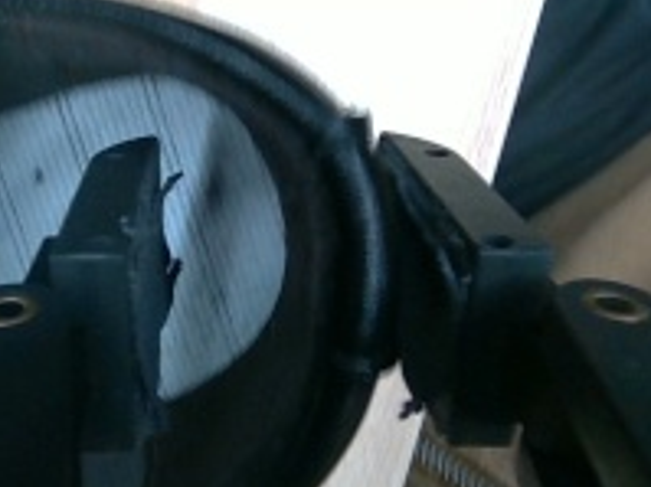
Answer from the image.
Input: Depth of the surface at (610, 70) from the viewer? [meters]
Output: The surface at (610, 70) sits about 0.270 m away.
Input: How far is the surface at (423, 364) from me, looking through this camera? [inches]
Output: Estimated at 3.7 in.
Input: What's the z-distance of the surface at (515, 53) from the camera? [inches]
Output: 7.1 in, roughly.
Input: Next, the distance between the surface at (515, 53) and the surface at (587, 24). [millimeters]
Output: About 110 mm, straight-line.
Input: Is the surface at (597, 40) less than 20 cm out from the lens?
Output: No.
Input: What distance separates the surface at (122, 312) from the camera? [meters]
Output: It's 0.077 m away.
